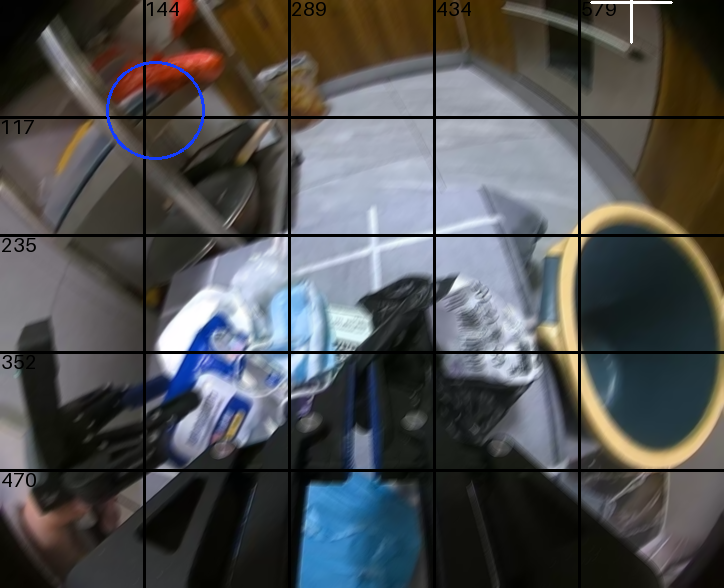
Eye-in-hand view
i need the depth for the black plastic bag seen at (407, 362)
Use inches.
4.7
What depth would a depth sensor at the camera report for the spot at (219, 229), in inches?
15.4
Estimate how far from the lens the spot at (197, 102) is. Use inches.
32.4
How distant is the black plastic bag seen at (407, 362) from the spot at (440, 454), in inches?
2.4
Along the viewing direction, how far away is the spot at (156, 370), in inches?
12.9
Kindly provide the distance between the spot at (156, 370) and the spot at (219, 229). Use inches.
9.6
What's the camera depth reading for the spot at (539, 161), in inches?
22.5
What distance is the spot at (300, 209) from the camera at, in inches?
29.4
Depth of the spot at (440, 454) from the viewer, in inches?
2.4
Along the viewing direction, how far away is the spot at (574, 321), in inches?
6.6
